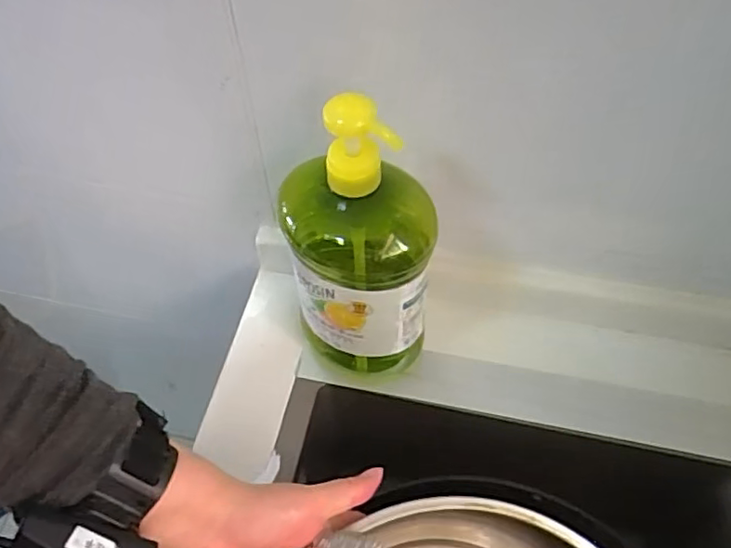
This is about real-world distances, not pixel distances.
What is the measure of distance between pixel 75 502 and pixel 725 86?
1.605 ft

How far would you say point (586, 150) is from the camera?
1.629 ft

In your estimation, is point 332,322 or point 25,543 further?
point 332,322

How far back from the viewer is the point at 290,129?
483 millimetres

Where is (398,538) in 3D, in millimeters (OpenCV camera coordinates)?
(24, 196, 454)

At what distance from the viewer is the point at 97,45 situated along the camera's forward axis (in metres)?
0.448

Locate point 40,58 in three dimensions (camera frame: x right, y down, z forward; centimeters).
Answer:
(-25.4, -16.9, 46.5)

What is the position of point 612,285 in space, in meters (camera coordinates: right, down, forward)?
(0.217, 0.010, 0.550)

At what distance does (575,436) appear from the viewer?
1.734 ft

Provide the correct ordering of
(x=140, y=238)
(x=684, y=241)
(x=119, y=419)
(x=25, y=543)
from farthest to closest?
(x=140, y=238), (x=684, y=241), (x=119, y=419), (x=25, y=543)

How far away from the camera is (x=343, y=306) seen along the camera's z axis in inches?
18.13

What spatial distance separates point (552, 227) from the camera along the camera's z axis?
536mm

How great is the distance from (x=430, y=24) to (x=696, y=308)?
13.17 inches

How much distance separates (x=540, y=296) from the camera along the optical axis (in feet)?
1.850

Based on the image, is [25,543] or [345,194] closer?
[25,543]

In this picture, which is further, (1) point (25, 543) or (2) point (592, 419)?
(2) point (592, 419)

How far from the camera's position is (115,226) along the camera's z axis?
611mm

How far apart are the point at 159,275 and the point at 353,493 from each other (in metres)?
0.382

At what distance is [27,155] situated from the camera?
1.773 feet

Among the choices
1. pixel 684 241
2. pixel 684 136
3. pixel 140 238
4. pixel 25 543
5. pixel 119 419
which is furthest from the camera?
pixel 140 238

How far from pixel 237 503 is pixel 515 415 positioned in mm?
270

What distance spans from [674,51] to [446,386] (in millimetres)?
310

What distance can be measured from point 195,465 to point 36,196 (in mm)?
368
